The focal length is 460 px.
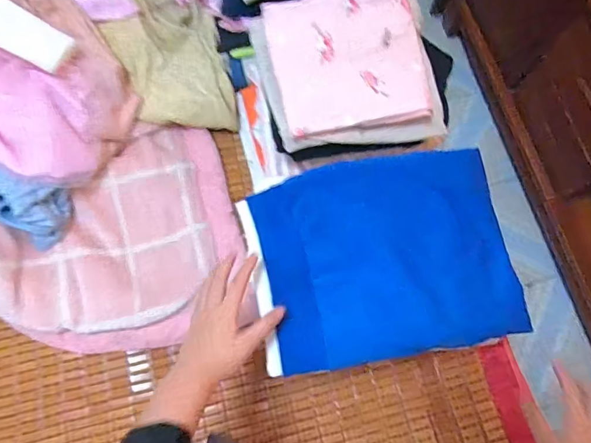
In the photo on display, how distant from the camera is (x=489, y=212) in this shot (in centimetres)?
60.4

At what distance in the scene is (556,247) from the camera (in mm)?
1252

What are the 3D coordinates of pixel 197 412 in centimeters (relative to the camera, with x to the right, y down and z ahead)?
(-9.0, 17.6, 43.1)

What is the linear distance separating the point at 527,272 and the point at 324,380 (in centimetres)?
96.3

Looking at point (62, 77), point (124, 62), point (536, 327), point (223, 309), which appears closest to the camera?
point (223, 309)

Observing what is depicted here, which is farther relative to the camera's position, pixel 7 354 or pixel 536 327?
pixel 536 327

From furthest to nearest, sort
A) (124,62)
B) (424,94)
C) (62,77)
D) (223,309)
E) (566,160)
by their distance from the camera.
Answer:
(566,160) → (124,62) → (62,77) → (424,94) → (223,309)

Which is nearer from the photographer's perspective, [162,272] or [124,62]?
[162,272]

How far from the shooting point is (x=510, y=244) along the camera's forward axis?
4.681ft

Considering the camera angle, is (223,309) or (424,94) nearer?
(223,309)

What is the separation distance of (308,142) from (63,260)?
1.371 feet

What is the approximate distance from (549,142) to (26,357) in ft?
4.084

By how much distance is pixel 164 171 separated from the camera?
0.750 m

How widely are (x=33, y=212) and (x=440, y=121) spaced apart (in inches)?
23.61

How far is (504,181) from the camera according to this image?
1396mm

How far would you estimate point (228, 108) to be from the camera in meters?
0.786

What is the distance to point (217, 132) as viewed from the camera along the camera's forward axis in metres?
0.813

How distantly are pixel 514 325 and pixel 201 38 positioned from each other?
2.329ft

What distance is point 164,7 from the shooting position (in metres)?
0.809

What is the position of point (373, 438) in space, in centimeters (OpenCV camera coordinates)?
(11.6, 32.1, 68.4)

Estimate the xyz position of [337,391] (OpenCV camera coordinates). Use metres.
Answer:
(0.065, 0.261, 0.706)

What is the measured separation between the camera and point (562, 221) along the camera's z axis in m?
1.212

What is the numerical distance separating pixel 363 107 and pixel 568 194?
85.0 cm
